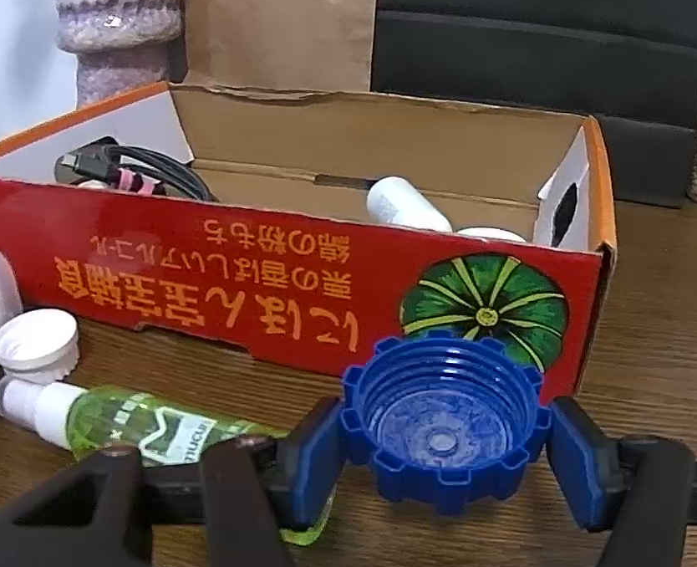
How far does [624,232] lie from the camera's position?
394 millimetres

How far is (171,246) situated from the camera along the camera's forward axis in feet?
0.82

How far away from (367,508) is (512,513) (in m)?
0.05

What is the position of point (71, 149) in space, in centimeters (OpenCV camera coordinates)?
(-18.9, -8.7, 38.2)

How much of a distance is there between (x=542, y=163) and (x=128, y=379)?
0.30m

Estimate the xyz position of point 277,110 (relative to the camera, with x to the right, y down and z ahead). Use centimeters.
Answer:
(-5.7, -13.0, 46.0)

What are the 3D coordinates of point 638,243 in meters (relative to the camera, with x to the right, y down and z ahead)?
(0.191, -0.026, 0.379)

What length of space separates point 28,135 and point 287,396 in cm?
24.7

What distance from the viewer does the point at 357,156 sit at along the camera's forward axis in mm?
455

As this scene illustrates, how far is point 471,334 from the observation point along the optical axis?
0.22 m

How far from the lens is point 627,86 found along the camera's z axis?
41.6 centimetres

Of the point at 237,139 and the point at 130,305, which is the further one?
the point at 237,139

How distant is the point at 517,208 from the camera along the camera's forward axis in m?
0.42

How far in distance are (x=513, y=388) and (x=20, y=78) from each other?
830 millimetres

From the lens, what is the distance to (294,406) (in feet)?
0.79

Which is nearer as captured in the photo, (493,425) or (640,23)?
(493,425)

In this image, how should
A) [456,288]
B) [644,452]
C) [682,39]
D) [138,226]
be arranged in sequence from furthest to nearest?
[682,39], [138,226], [456,288], [644,452]

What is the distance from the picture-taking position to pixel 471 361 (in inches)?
6.17

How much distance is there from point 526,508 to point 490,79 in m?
0.35

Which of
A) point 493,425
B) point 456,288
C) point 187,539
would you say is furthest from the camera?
point 456,288

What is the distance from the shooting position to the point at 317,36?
516 mm

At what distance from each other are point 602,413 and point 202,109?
0.38 m

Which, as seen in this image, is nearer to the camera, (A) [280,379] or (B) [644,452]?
(B) [644,452]
